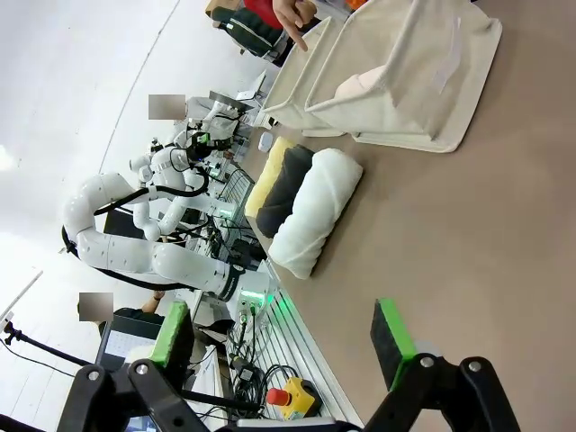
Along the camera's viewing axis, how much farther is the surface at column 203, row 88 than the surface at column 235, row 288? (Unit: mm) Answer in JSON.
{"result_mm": 3210}
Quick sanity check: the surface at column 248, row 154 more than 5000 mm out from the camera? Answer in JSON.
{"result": false}
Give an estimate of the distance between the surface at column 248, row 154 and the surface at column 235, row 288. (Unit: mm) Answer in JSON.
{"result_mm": 1862}
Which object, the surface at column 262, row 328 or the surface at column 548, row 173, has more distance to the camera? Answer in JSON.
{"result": "surface at column 262, row 328"}
